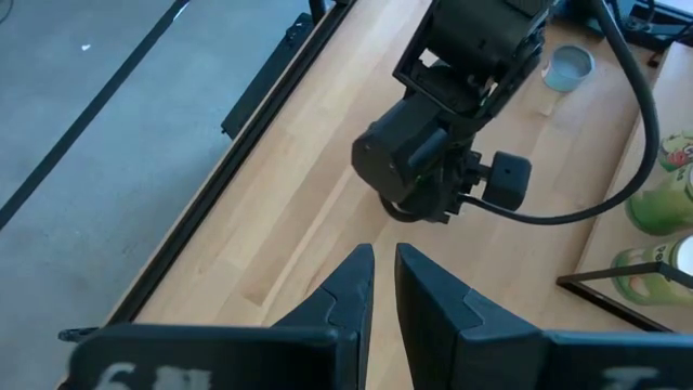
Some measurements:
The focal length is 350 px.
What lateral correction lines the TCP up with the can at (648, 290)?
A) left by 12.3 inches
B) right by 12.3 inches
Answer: B
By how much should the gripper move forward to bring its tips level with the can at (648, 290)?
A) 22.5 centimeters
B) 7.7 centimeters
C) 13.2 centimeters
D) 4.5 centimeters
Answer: A
